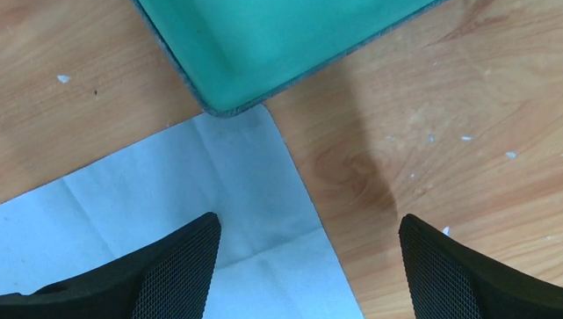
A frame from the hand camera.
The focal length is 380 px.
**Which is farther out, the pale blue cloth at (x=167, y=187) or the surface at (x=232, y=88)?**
That would be the pale blue cloth at (x=167, y=187).

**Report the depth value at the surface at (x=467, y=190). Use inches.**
The surface at (x=467, y=190) sits about 5.9in away.

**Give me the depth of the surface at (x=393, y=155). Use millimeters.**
Estimated at 145mm.

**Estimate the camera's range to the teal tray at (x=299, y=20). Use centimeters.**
Somewhere near 12.7cm.

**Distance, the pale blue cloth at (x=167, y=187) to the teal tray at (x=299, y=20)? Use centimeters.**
Around 7.9cm.

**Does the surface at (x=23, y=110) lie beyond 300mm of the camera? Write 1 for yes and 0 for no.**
0

